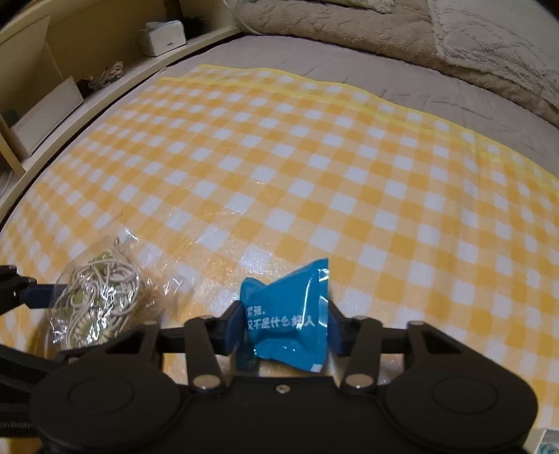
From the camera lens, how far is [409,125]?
269mm

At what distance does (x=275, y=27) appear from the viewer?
49.4cm

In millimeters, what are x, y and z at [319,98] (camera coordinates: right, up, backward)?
(45, 191, -305)

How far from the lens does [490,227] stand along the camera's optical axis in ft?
0.601

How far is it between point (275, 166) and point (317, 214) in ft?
0.226

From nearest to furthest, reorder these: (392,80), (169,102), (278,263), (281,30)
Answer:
1. (278,263)
2. (169,102)
3. (392,80)
4. (281,30)

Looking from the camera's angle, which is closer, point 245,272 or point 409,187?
point 245,272

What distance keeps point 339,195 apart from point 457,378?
0.608 feet

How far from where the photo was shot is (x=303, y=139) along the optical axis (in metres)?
0.261

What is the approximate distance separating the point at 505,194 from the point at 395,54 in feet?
1.394

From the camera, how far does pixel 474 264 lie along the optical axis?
16.8cm

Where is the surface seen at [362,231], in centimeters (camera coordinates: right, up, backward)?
(6.0, 0.9, -19.6)

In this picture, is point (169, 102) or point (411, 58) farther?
point (411, 58)

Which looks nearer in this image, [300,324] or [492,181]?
[300,324]

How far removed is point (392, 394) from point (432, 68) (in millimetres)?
629

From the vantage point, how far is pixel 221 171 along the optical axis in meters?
0.238

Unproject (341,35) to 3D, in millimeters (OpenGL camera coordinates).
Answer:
(126, 470, -441)

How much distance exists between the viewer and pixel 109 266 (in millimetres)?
143

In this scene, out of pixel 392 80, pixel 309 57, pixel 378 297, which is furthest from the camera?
pixel 309 57

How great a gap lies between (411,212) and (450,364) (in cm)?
16.9

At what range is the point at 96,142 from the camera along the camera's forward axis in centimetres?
28.7

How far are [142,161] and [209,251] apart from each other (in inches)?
6.16

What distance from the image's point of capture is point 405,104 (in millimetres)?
304
